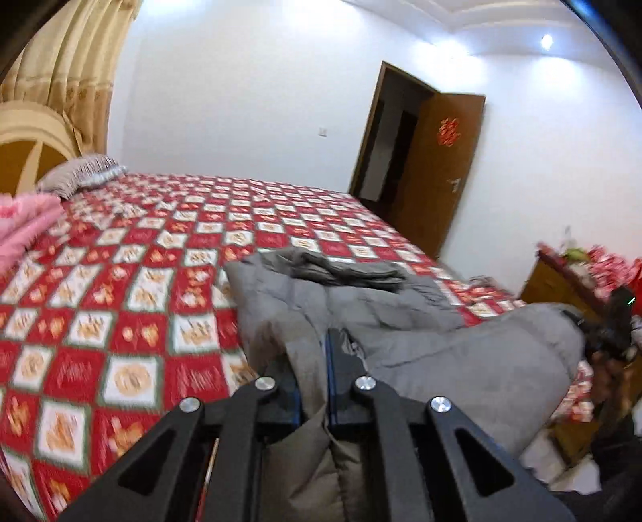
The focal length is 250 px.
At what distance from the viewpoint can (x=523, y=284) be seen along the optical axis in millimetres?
1507

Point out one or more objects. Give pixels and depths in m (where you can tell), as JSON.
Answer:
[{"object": "brown wooden door", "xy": [437, 168], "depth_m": 2.290}, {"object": "bedspread", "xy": [120, 289], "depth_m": 0.358}, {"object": "grey pillow", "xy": [80, 176]}, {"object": "grey puffer jacket", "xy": [462, 353]}]

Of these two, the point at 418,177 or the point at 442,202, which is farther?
the point at 418,177

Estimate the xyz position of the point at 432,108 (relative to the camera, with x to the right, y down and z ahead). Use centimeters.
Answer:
(141.8, -196.7, 219.9)

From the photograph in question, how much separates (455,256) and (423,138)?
1.462 m

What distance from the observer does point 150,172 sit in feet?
6.001

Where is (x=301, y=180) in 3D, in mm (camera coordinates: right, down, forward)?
(-123, -936, 2372)

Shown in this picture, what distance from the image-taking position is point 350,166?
2.436 meters

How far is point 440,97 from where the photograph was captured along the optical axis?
205.2cm

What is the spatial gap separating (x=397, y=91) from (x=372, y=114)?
2149 millimetres

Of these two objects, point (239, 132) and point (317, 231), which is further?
point (239, 132)

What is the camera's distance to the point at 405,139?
3.713 meters

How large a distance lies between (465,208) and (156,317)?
2.618 meters

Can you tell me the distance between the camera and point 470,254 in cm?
206.3

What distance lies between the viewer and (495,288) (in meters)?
1.451

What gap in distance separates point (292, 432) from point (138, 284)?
46.5 centimetres

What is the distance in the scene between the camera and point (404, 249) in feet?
2.907

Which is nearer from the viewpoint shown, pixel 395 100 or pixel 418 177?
pixel 418 177
